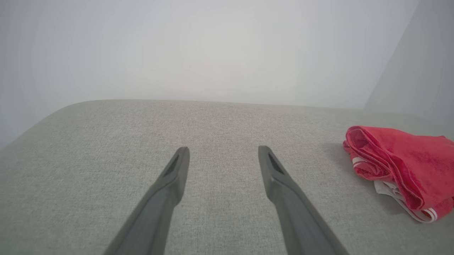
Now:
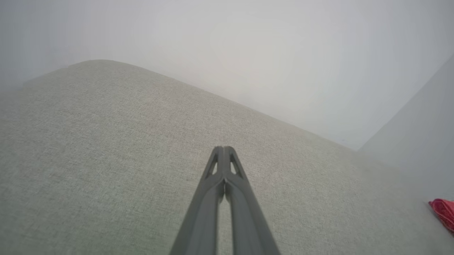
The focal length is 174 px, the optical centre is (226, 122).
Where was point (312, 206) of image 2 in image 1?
[318, 193]
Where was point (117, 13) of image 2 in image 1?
[73, 53]
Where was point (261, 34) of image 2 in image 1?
[220, 23]
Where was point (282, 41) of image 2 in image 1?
[245, 23]
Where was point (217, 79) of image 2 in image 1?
[194, 83]
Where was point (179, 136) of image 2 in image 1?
[152, 162]
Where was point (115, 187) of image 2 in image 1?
[84, 246]
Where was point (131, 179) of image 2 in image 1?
[101, 231]
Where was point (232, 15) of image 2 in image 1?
[184, 14]
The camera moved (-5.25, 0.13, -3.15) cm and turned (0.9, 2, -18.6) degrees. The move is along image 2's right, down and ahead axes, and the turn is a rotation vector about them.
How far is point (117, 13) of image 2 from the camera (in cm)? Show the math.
Match in image 1: (73, 53)
Lens distortion: too large to triangulate
Depth by eye: about 53.4 cm
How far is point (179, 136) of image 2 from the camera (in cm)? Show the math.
Match in image 1: (152, 162)
Lens distortion: small
Without the rotation = (152, 162) rotated by (-0.9, -2, 18.6) degrees = (135, 138)
Disparity in x = 135 - 179 = -44 px
Pixels from centre = 135 - 226 = -91 px
Depth = (focal length * move right - pixels from centre * move ahead) / disparity = (174 * (-5.25) - (-91) * (-3.15)) / (-44) = (-913.5 - 286.65) / (-44) = -1200.15 / (-44) = 27.3 cm
